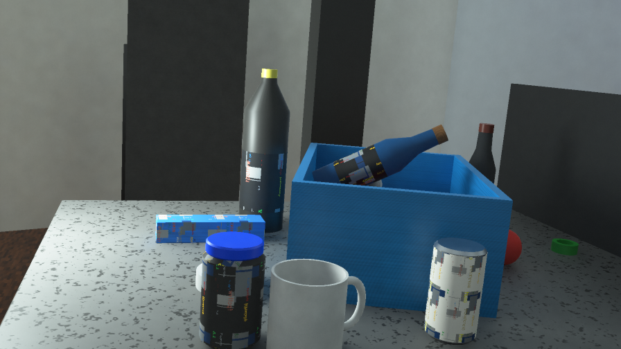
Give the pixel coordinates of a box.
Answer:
[204, 226]

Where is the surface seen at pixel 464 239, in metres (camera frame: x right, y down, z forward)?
(0.199, 0.085, 0.780)

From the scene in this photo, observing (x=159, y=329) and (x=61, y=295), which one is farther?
(x=61, y=295)

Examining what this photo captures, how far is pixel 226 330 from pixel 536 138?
101.9 cm

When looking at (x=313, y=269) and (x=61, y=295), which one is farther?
(x=61, y=295)

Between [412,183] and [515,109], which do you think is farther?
[515,109]

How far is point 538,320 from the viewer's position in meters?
0.846

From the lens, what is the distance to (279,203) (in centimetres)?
116.9

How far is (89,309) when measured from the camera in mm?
775

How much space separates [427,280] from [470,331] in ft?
0.353

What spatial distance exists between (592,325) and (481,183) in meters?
0.255

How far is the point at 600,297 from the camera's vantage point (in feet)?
3.135

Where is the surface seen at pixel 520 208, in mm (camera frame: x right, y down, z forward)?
(520, 83, 1489)

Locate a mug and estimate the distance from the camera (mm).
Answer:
[310,305], 647 mm

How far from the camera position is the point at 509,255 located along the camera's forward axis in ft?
3.438

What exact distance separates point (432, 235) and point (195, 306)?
0.336 m

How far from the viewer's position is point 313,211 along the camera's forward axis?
2.731 ft

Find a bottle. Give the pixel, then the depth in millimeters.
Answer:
(265, 153), 1131 millimeters

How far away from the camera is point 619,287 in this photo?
1.011 m

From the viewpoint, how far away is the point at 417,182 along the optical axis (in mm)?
1205
